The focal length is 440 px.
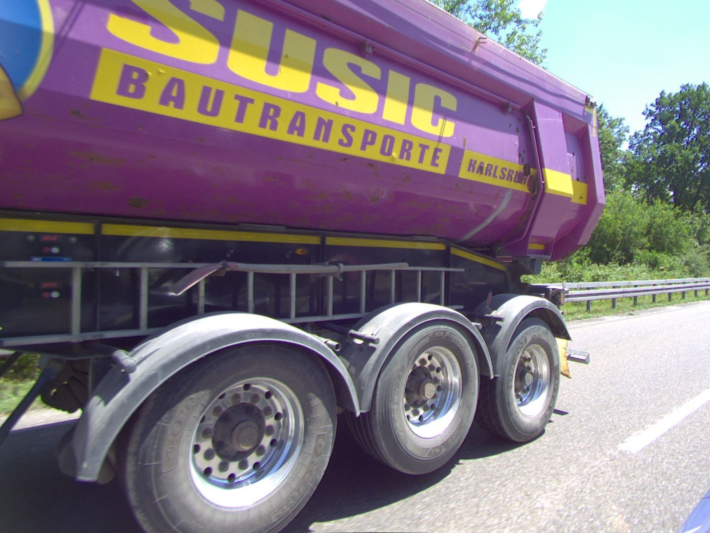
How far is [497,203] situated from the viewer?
3.63m

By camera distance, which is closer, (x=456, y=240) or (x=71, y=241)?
(x=71, y=241)

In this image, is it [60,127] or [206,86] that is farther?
[206,86]

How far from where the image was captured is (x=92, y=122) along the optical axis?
181cm

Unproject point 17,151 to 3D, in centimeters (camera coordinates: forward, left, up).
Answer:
(179, 131, 43)

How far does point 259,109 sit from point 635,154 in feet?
219

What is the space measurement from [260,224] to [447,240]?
168cm

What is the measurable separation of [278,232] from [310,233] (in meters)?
0.24

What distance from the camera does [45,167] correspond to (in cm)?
190

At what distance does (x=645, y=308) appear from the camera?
47.7 ft

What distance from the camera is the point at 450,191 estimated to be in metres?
3.24

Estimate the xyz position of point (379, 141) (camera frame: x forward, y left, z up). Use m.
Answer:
(2.67, -0.16, 0.73)

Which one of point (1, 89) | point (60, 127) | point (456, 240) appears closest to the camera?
point (1, 89)

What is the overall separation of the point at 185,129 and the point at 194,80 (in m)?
0.21

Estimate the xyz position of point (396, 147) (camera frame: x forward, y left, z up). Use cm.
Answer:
(277, -27, 73)

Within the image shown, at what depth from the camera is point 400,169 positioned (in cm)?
283

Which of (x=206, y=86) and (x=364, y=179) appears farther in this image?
(x=364, y=179)

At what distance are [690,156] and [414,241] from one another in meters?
56.6

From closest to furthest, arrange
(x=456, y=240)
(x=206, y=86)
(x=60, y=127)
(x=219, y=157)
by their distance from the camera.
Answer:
(x=60, y=127) < (x=206, y=86) < (x=219, y=157) < (x=456, y=240)

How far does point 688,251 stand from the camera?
30579 mm

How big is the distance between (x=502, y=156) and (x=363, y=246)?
1.32m

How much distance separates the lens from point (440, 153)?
3025 mm

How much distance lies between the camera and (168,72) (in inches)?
75.7
